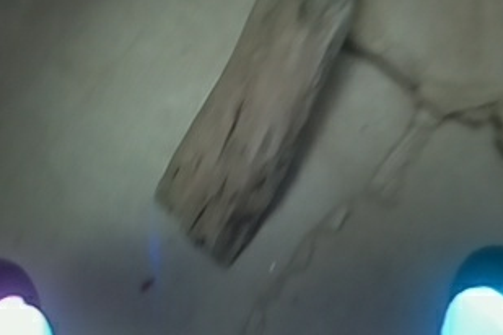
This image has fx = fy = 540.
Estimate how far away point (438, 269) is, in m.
0.12
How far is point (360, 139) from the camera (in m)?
0.12
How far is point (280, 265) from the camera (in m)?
0.12
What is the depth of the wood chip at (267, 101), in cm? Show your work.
Physical size ≈ 2.0 cm
Edges: (221, 77), (307, 123)
Apparent size = sqrt((307 - 221)^2 + (123 - 77)^2) = 98 px
Distance from the camera = focal length * physical size / apparent size = 540 * 2.0 / 98 = 11.0 cm
